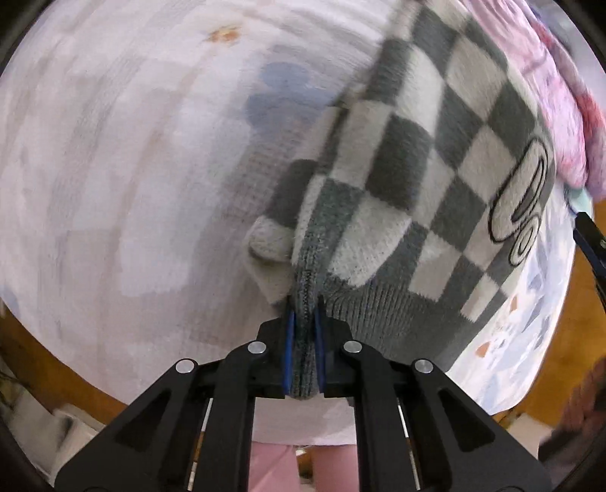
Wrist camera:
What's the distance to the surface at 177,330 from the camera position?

24.5 centimeters

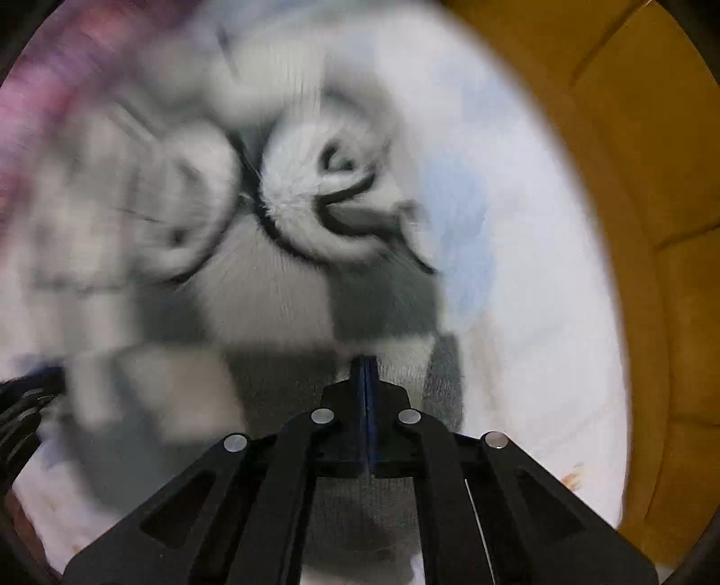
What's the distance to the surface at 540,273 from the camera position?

17.8 centimeters

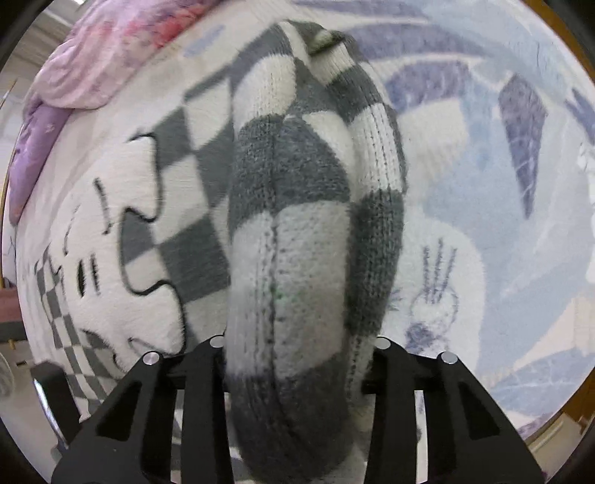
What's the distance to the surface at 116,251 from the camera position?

19.6 centimeters

